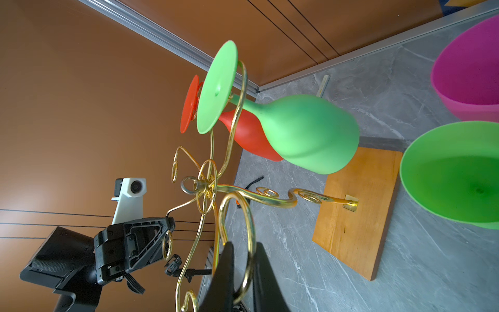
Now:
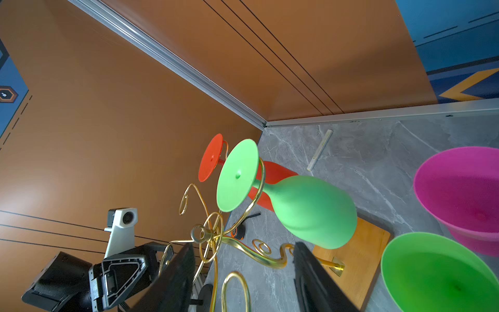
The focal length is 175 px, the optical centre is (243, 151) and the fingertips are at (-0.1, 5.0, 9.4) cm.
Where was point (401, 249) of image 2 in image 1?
[422, 153]
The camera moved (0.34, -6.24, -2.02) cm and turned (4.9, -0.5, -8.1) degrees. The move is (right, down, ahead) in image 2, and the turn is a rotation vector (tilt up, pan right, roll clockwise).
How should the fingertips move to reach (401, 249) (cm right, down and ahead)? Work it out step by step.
Match in image 1: (422, 153)
Lens distortion: small, but non-square pixels can throw off triangulation
Estimated depth ≈ 21.2 cm
Right of the camera ≈ 19.1 cm
Down from the camera ≈ 11.2 cm
Offset = (right, down, depth) − fingertips = (19.1, 11.2, 21.2) − (-0.1, 5.0, 9.4) = (19.2, 6.2, 11.8) cm
Between the fingers? no
